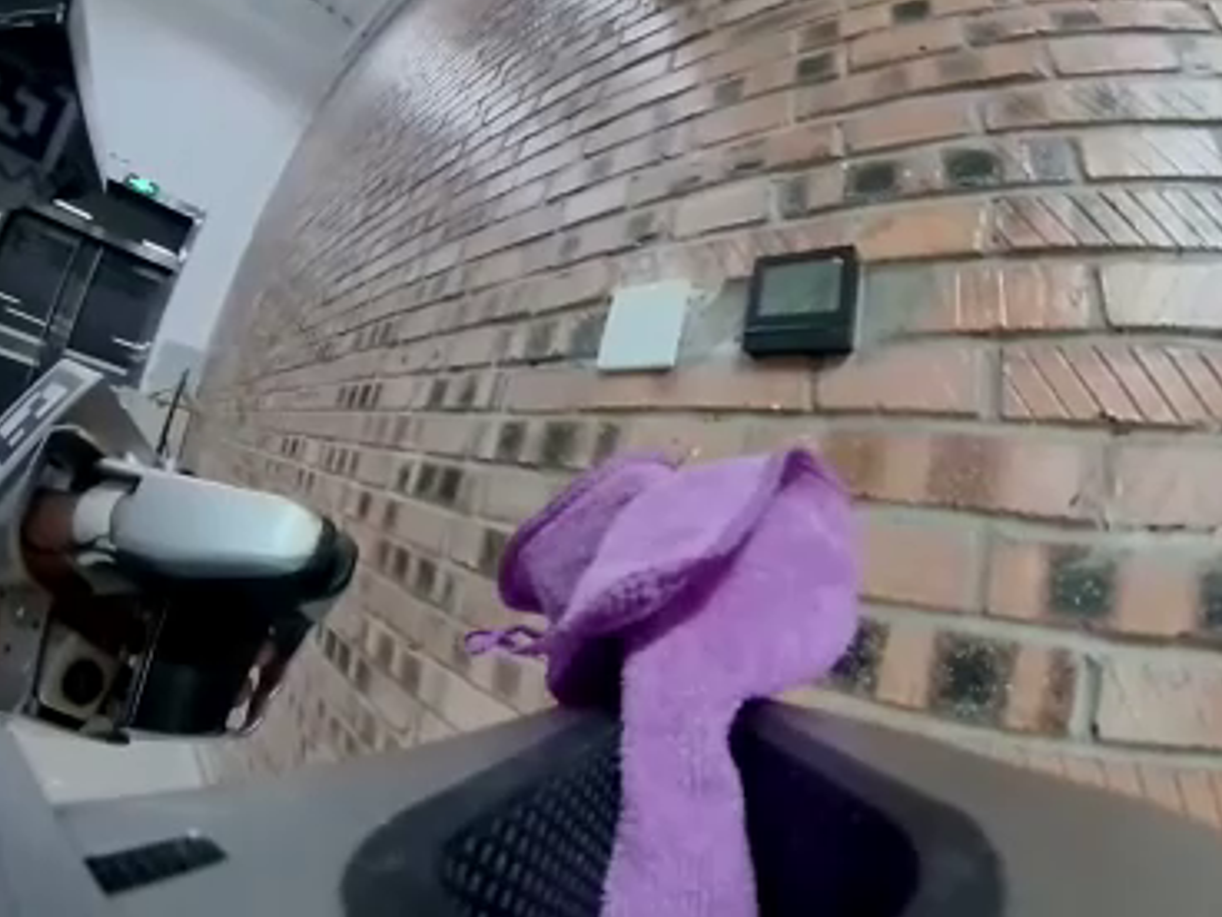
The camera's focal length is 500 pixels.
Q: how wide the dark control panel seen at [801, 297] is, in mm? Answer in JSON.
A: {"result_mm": 85}
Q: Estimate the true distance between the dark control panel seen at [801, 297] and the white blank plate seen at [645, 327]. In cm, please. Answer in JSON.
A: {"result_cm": 15.8}
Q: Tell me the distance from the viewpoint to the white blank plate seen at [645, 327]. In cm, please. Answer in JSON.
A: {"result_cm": 46.8}
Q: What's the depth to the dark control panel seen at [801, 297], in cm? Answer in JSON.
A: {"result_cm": 37.5}
